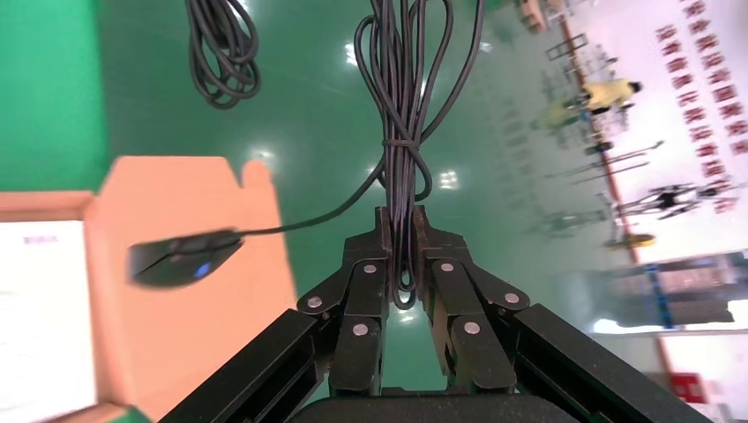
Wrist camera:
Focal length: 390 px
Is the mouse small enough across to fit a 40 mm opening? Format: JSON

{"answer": false}

